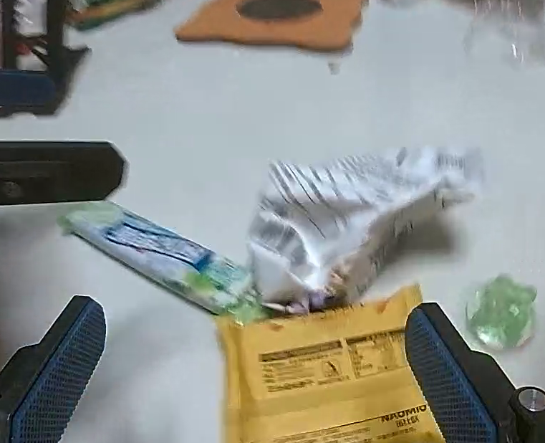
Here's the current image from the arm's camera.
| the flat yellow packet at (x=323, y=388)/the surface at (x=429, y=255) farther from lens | The surface at (x=429, y=255) |
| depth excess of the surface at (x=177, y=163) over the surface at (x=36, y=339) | 3.5 inches |
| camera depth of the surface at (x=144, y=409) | 7.1 inches |
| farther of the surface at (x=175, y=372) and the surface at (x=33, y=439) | The surface at (x=175, y=372) |
